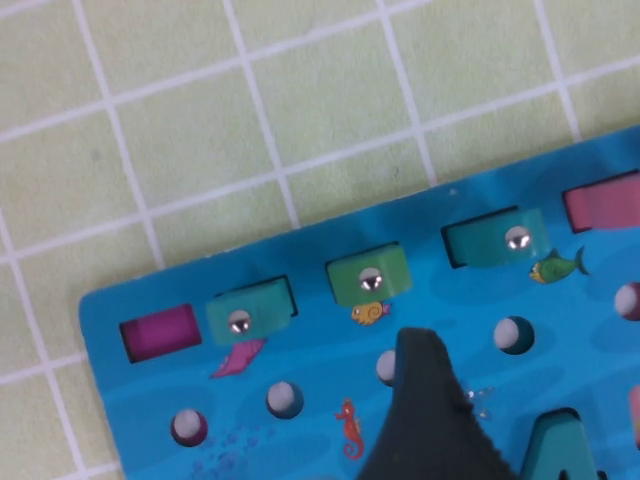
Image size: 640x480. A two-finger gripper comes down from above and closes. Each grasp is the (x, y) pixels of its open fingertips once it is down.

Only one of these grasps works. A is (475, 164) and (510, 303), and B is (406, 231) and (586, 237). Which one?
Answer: A

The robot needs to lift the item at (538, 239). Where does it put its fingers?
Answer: [[468, 179], [512, 288]]

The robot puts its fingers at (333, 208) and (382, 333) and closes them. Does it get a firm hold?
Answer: Yes

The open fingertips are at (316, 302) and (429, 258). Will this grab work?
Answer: Yes

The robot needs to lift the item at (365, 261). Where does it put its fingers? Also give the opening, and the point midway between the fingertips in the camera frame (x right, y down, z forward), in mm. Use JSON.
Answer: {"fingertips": [[349, 214], [384, 321]], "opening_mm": 35, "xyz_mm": [14, 7, 187]}

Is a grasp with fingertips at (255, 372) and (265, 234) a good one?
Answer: Yes

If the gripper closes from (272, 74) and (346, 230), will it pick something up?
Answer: No

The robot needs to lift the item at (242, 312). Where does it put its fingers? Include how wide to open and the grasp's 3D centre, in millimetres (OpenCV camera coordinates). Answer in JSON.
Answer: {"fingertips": [[238, 249], [271, 356]], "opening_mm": 35, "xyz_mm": [-21, 18, 190]}

